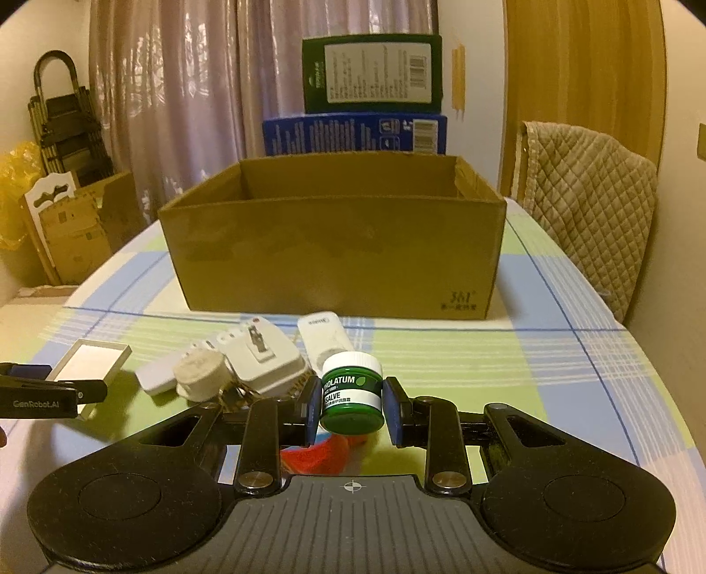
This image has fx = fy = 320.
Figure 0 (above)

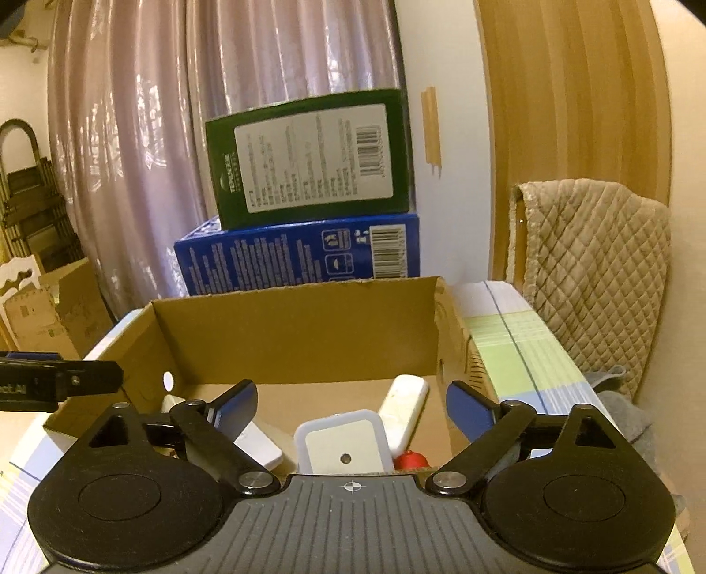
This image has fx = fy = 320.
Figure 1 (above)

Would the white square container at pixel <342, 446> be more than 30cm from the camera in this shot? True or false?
false
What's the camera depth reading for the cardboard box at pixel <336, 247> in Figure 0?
roughly 29.4cm
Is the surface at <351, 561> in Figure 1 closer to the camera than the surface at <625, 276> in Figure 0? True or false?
true
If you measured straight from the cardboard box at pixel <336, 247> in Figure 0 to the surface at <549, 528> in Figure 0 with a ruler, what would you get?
roughly 27.4cm
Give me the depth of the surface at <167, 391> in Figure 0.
roughly 26.1cm
